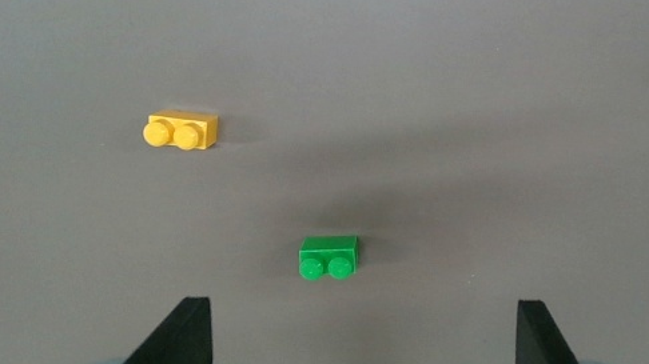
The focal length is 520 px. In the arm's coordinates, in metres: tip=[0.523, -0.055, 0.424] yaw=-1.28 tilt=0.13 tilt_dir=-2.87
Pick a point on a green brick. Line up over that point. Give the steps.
Green brick: pixel (325, 255)
Spot straight below the gripper: (390, 88)
Offset right in the picture ≈ -0.079 m
Offset up in the picture ≈ -0.182 m
Picture right, in the arm's axes = (cos(yaw), sin(yaw)) = (cos(-1.28), sin(-1.28)) = (0.287, -0.958)
Picture up, in the arm's axes = (-sin(yaw), cos(yaw)) = (0.958, 0.287)
Move = offset right × picture right + offset up × picture up = -0.079 × (0.287, -0.958) + (-0.182) × (0.958, 0.287) = (-0.197, 0.023) m
Target = tip + move = (0.523, -0.055) + (-0.197, 0.023) = (0.326, -0.032) m
Length of the move = √((-0.197)² + 0.023²) = 0.198 m
Already lined up (within 0.02 m)? 0.198 ≥ 0.02, so no
